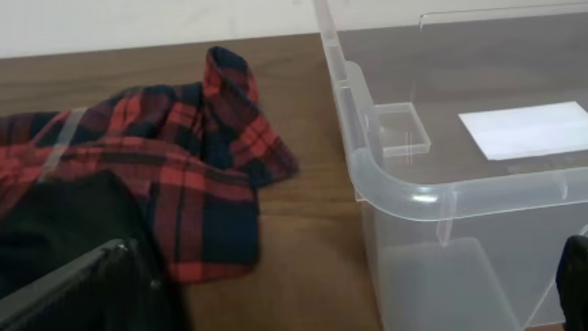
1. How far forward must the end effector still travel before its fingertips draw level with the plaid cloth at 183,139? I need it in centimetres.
21.9 centimetres
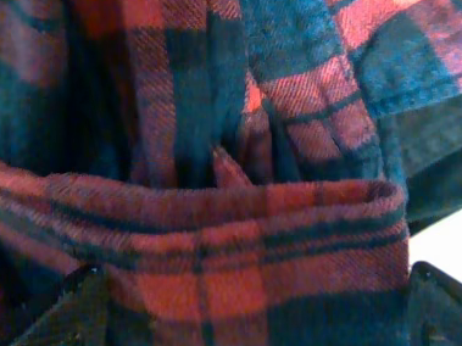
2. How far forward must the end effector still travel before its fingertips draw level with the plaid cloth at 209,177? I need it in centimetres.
2.0 centimetres
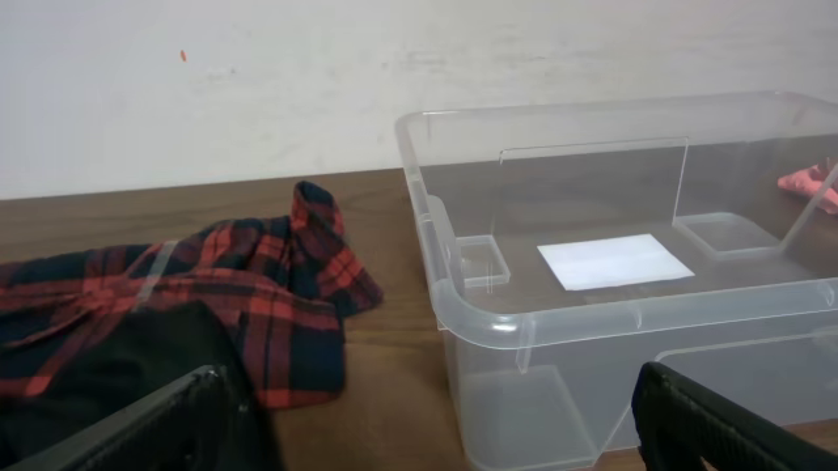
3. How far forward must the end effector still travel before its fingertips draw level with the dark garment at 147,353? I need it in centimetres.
11.9 centimetres
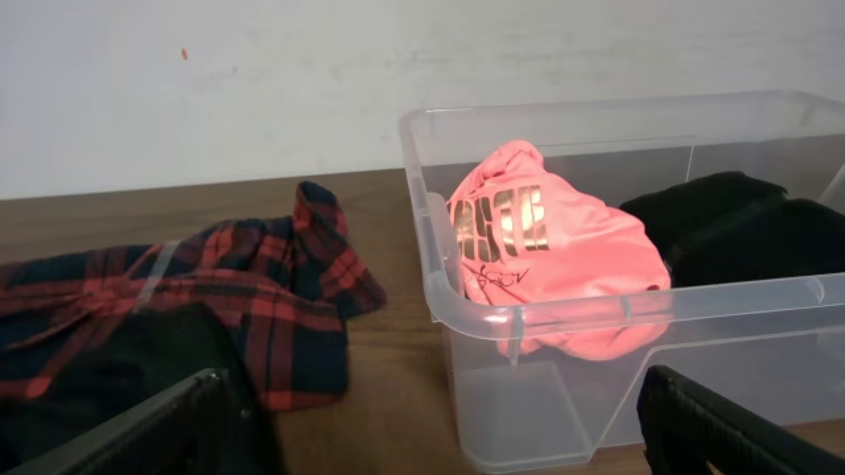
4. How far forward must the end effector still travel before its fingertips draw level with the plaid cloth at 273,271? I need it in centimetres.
21.9 centimetres
